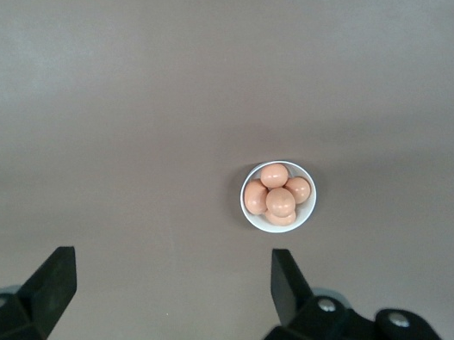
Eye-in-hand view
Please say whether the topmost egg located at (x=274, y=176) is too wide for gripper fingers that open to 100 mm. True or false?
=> False
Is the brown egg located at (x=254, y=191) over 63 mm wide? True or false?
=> False
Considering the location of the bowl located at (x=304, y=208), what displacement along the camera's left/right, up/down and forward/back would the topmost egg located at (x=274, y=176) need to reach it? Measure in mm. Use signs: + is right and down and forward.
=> [53, 55, 20]
